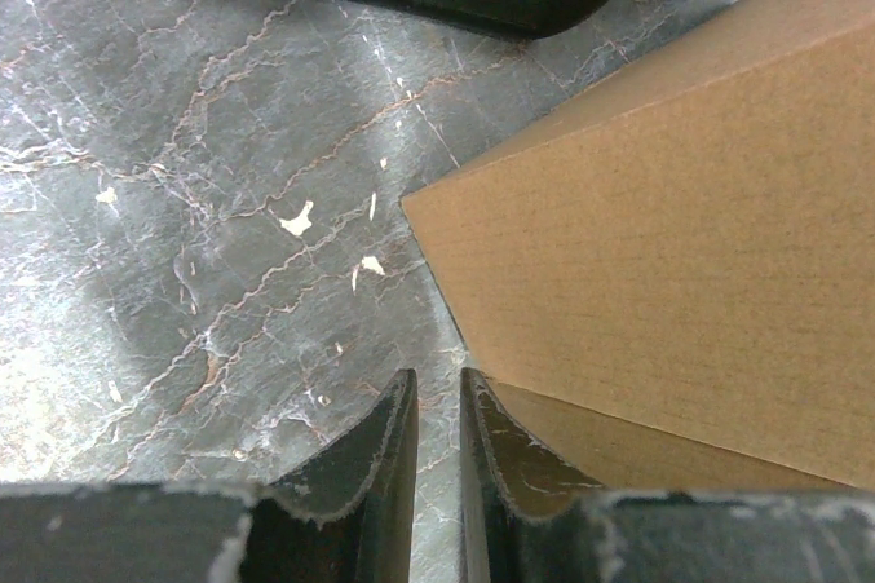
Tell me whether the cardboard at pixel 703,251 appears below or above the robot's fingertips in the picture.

Above

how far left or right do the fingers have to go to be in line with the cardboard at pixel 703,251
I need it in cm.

Right 3.9 cm

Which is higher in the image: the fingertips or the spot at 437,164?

The spot at 437,164

